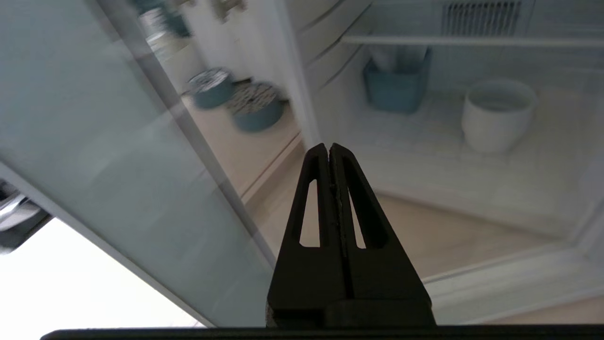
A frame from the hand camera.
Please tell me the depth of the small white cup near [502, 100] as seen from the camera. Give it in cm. ~37.2 centimetres
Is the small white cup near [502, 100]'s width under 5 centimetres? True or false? false
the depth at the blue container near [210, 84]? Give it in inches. ~30.3 inches
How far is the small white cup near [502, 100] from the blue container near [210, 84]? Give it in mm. ~633 millimetres
